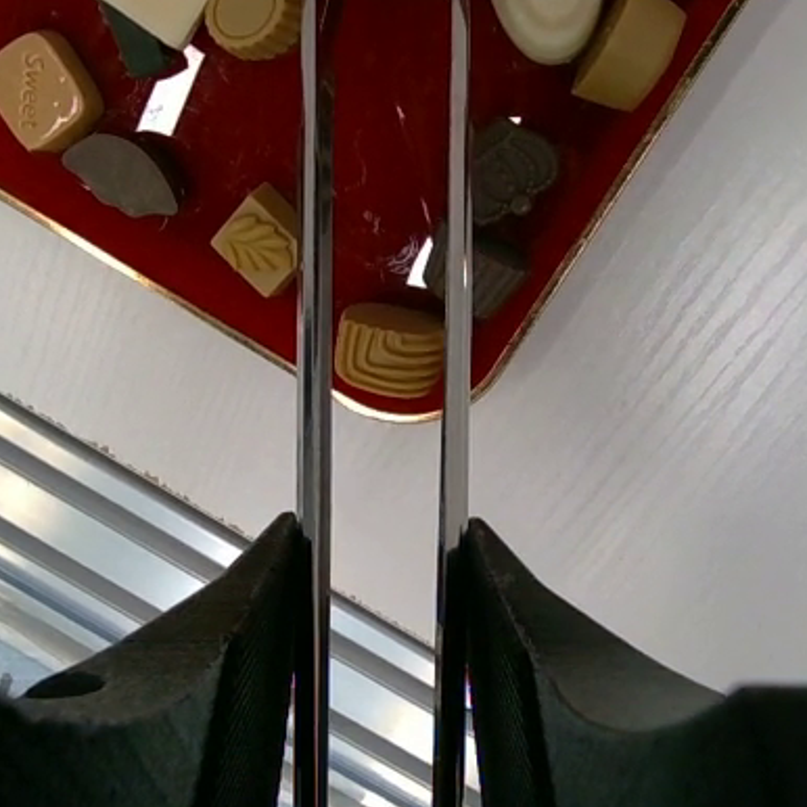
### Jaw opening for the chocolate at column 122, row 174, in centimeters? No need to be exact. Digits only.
2

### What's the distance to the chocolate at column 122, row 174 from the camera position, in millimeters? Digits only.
214

